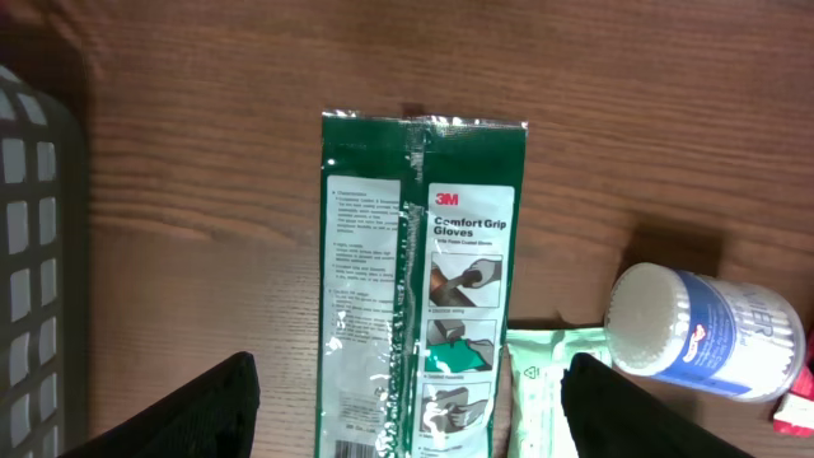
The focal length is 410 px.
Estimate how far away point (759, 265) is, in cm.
32.0
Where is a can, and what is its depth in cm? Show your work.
Position in the image: (705, 331)
Endpoints: (693, 387), (719, 280)
Span in the image = √((719 - 693)² + (387 - 280)²) = 110 px
Real span ≈ 7.0 cm
Depth = focal length × real span / span in the image = 410 × 7.0 / 110 = 26.1 cm
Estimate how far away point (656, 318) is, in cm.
25.9
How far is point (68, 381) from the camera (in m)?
0.268
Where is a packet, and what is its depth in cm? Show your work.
Position in the image: (422, 173)
Endpoints: (320, 284), (508, 289)
Span in the image = √((508 - 320)² + (289 - 284)²) = 188 px
Real span ≈ 13.4 cm
Depth = focal length × real span / span in the image = 410 × 13.4 / 188 = 29.2 cm
